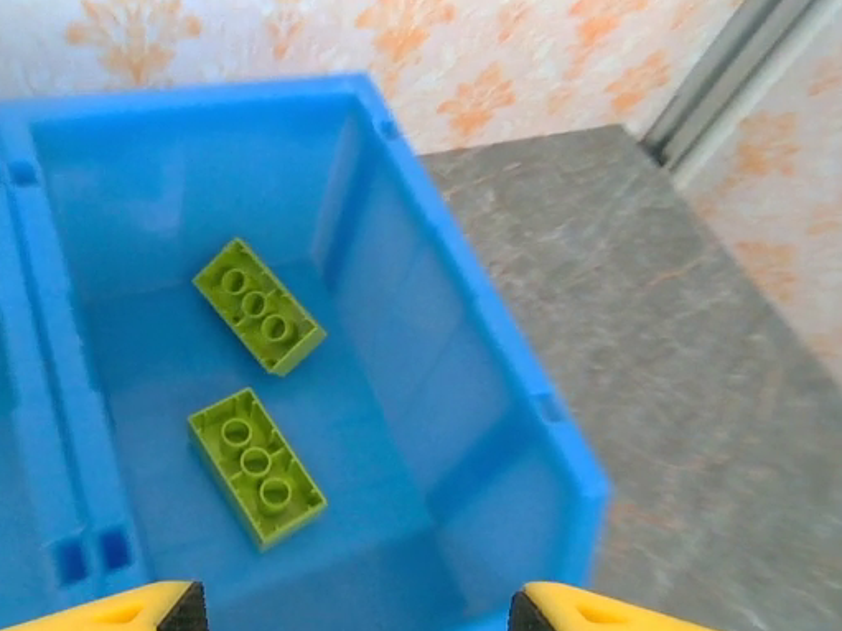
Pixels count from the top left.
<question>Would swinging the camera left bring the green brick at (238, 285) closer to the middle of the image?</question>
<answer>yes</answer>
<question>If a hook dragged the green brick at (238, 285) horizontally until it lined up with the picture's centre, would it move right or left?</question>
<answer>right</answer>
